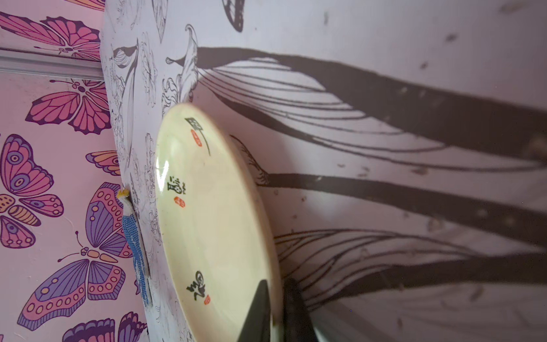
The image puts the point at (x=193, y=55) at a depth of 14.0 centimetres.
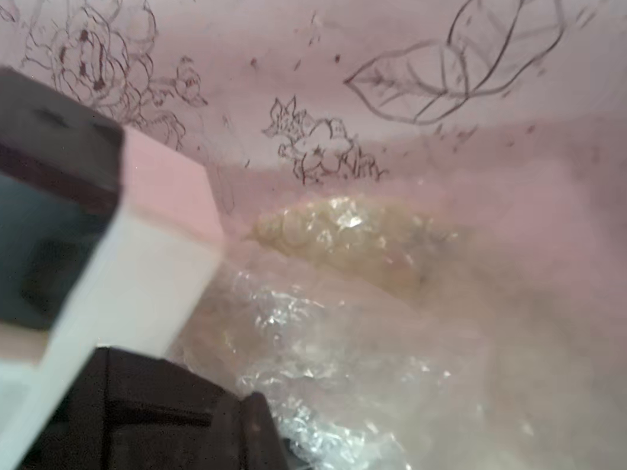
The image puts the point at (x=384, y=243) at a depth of 15.1 centimetres.
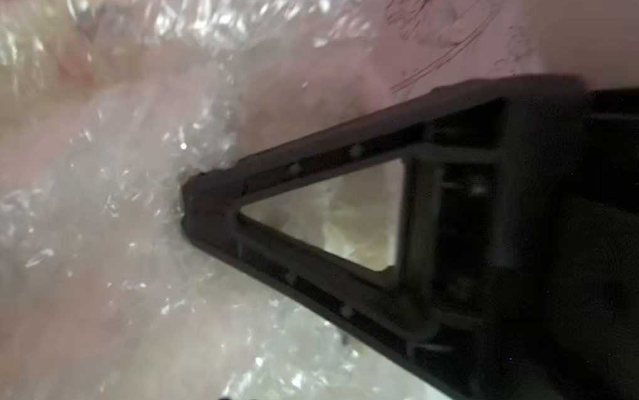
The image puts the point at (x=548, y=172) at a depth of 9.2 centimetres.
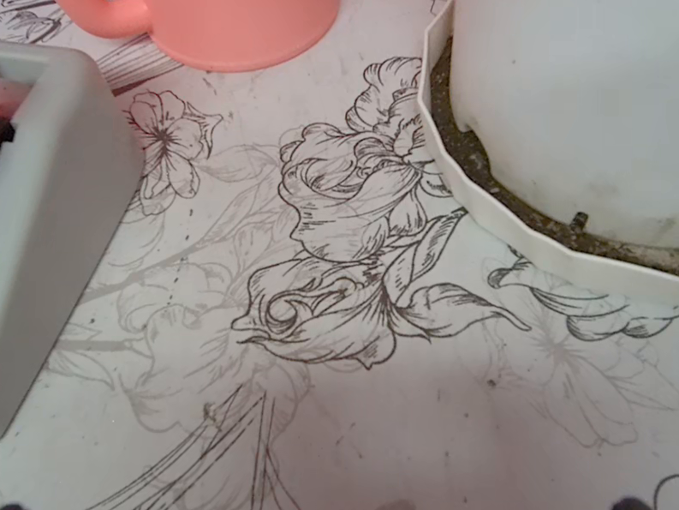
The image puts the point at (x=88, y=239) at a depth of 19.3 centimetres.
